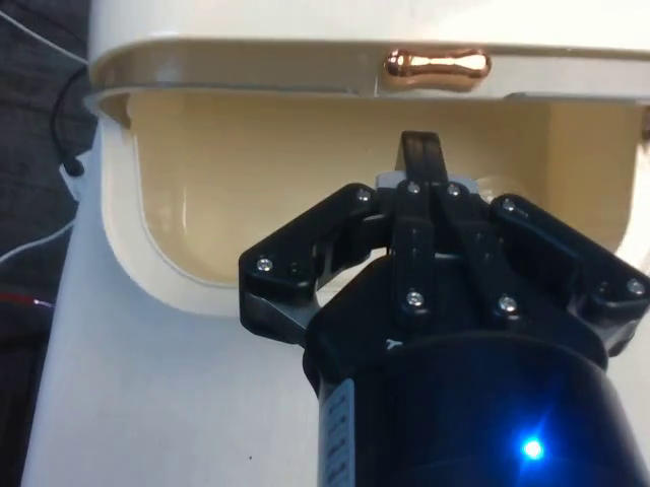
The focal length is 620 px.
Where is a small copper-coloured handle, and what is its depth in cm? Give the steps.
Position in the image: (459, 70)
Endpoints: (385, 70), (490, 70)
Size in the image = 490 - 385 = 105 px
True size ≈ 4.4 cm
Depth = focal length * true size / size in the image = 620 * 4.4 / 105 = 26.0 cm
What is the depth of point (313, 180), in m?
0.52
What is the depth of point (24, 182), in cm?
133.4
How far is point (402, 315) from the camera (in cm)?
13.7
